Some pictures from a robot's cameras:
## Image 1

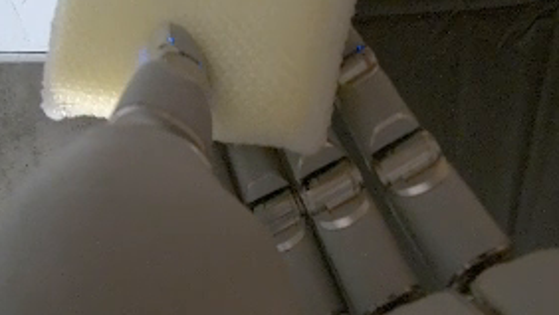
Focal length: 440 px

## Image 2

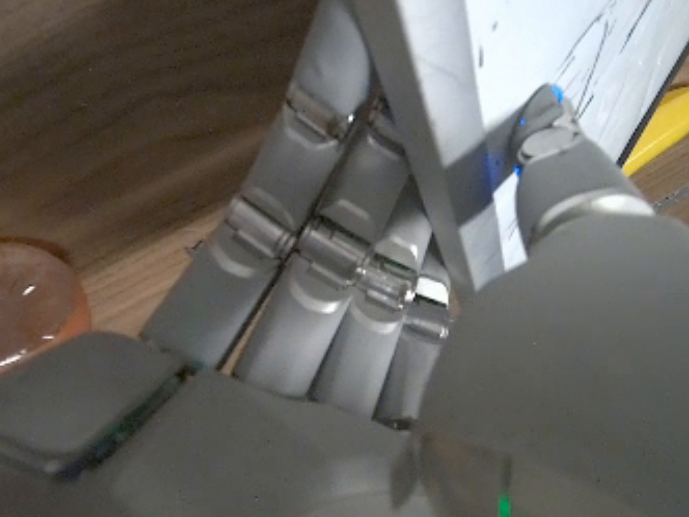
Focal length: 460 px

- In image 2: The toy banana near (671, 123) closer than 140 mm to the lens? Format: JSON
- {"estimate": false}
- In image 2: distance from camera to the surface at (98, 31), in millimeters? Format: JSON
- {"estimate_mm": 176}
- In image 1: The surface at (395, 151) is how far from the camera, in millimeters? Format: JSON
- {"estimate_mm": 115}
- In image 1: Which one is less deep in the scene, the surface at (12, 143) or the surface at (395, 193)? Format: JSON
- {"estimate": "surface at (395, 193)"}
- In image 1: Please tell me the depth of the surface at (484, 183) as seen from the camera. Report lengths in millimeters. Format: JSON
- {"estimate_mm": 605}
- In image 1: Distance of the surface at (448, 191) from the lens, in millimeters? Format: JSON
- {"estimate_mm": 107}
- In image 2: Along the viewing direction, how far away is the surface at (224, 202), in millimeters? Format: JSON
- {"estimate_mm": 244}
